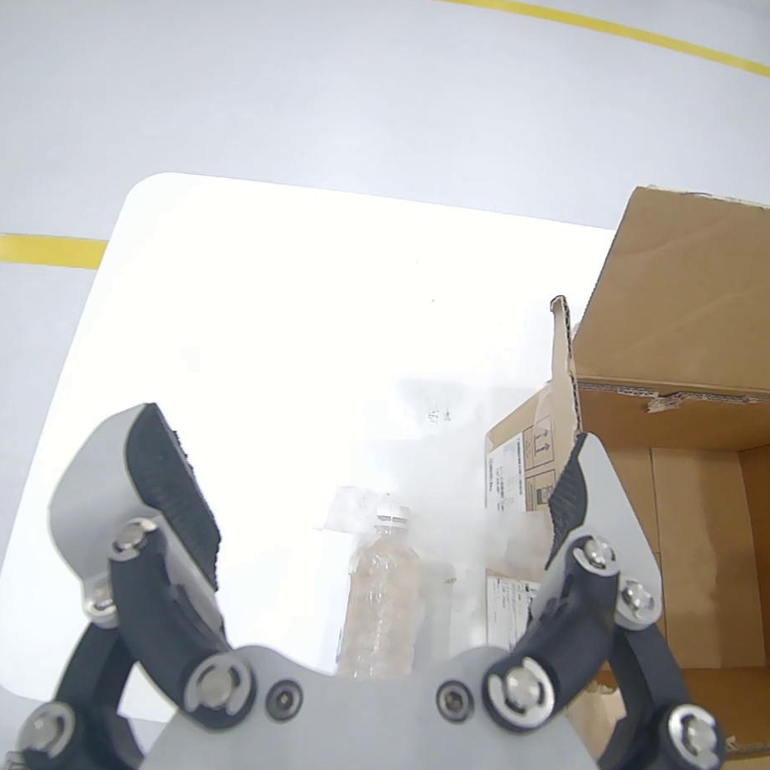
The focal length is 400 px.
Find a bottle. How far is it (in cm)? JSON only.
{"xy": [378, 634], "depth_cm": 37.2}
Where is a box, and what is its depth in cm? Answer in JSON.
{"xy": [745, 362], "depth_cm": 25.1}
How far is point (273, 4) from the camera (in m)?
1.481
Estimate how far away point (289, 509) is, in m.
0.398
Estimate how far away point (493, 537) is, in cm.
38.5
